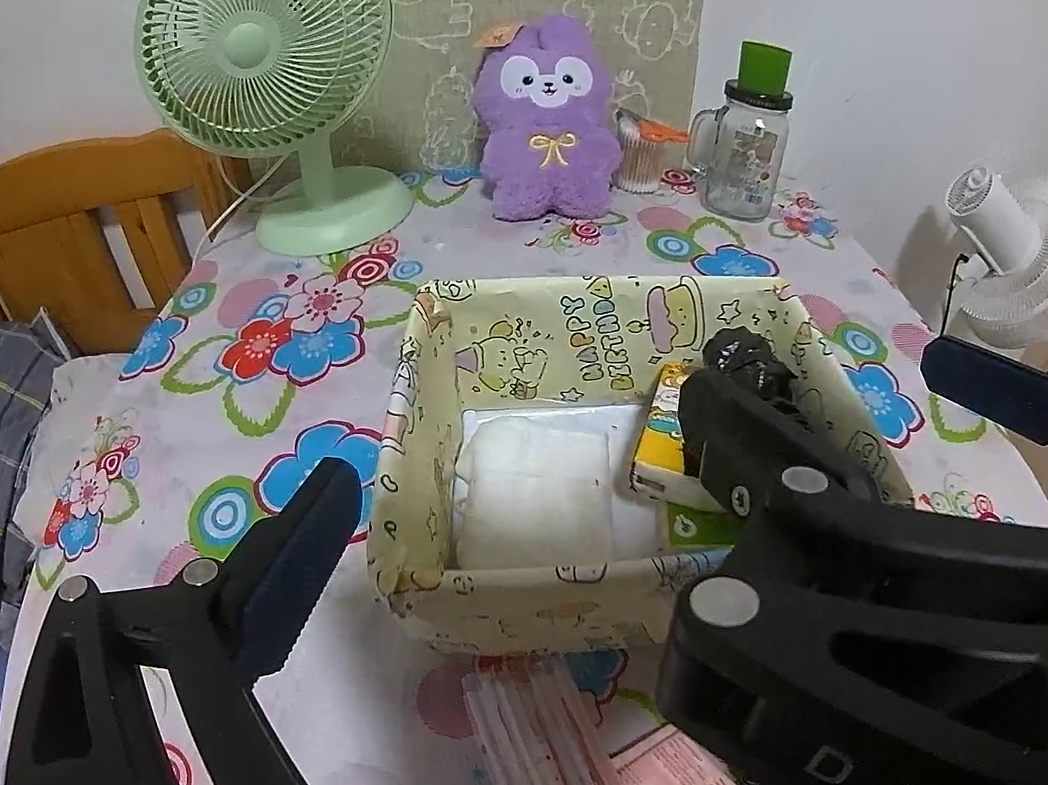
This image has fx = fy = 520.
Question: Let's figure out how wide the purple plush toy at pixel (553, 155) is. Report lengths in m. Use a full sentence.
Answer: The real width of the purple plush toy at pixel (553, 155) is roughly 0.124 m.

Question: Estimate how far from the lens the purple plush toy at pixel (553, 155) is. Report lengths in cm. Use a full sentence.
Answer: The distance between the lens and the purple plush toy at pixel (553, 155) is 47.6 cm.

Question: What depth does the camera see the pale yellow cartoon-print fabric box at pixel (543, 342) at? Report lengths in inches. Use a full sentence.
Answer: In this image, the depth of the pale yellow cartoon-print fabric box at pixel (543, 342) is roughly 10.6 in.

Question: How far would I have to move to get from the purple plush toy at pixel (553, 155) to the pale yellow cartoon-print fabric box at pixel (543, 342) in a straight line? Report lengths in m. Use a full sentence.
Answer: The real-world distance between the purple plush toy at pixel (553, 155) and the pale yellow cartoon-print fabric box at pixel (543, 342) is approximately 0.264 m.

